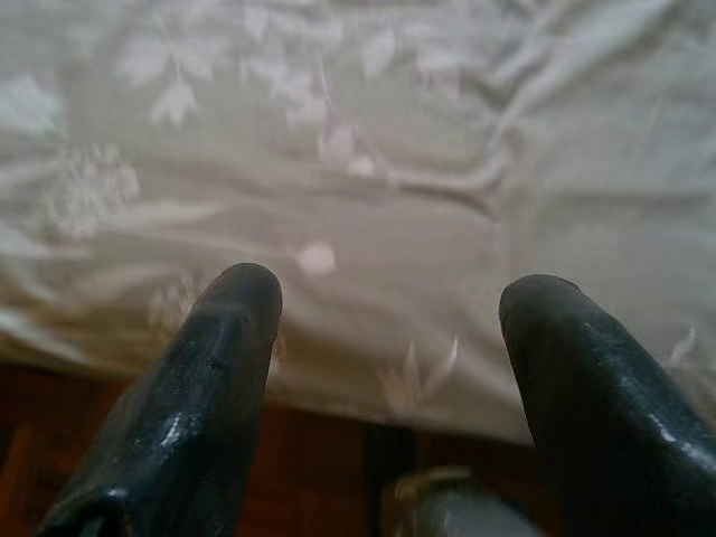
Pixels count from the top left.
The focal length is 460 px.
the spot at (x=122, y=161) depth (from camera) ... 25.5cm
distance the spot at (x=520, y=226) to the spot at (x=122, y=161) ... 22.8cm
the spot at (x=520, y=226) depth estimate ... 24.6cm
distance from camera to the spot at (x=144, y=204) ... 25.0cm
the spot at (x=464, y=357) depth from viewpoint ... 24.1cm
